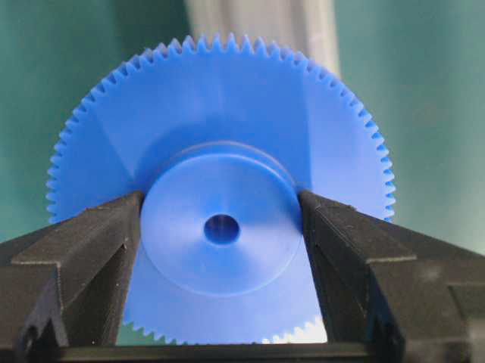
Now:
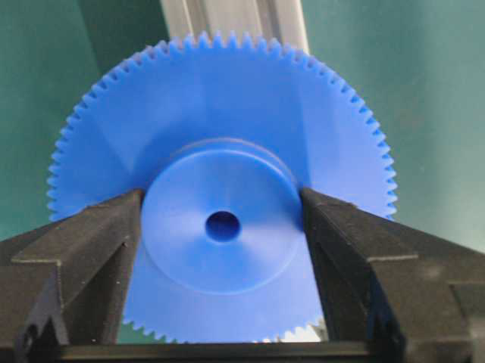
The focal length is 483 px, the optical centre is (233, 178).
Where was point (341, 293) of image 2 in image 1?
on the gripper
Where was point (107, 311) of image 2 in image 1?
on the gripper
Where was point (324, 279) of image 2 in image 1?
on the gripper
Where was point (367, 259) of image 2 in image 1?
on the gripper
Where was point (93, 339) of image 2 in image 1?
on the gripper
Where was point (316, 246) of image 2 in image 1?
on the gripper
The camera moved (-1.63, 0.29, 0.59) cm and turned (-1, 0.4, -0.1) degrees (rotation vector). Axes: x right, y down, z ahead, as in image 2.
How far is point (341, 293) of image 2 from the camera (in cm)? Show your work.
In image 1: it moves with the camera, so can't triangulate
Depth by eye ≈ 13.3 cm
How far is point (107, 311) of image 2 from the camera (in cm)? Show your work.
In image 1: it moves with the camera, so can't triangulate
Depth by eye ≈ 13.4 cm
